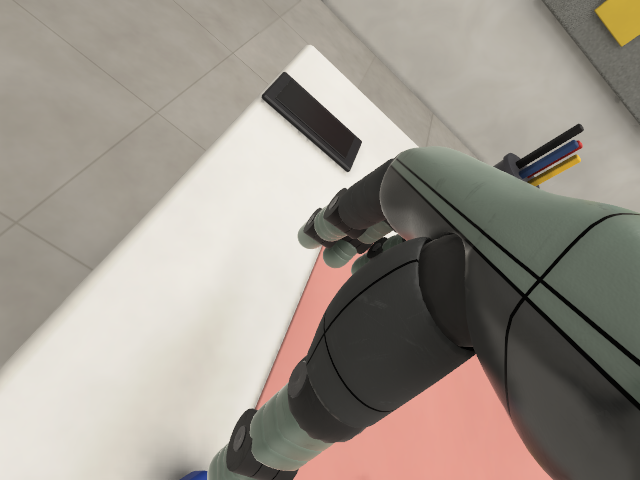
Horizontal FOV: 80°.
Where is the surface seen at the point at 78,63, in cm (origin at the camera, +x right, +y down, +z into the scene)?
(-78.4, -57.3, 123.5)

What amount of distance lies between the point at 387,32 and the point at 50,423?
9.451ft

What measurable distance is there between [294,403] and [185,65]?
5.515 ft

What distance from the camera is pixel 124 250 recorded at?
0.974ft

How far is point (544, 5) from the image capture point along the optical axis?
224.9cm

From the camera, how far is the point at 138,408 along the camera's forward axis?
25.5 cm

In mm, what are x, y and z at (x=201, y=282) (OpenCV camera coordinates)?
(-100, 36, 322)

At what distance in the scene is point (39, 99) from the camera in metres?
1.10

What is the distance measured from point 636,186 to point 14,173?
3.63m

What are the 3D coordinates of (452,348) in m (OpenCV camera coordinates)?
(0.031, 0.026, 0.090)

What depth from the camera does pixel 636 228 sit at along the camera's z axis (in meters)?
0.07

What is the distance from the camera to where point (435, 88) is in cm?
275.1

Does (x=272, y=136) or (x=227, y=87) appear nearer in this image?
(x=272, y=136)

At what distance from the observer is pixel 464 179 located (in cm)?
10.3

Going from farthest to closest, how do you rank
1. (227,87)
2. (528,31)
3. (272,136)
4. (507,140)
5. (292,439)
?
(507,140) → (528,31) → (227,87) → (272,136) → (292,439)

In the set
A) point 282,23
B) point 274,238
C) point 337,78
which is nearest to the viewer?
point 274,238

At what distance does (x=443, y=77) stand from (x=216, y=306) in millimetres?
2819

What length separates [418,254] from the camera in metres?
0.10

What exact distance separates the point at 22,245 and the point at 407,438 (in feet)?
3.24

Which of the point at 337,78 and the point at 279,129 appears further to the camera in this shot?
the point at 337,78

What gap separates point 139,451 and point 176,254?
145 millimetres

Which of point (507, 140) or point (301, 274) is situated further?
point (507, 140)

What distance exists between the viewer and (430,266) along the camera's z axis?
0.299 ft
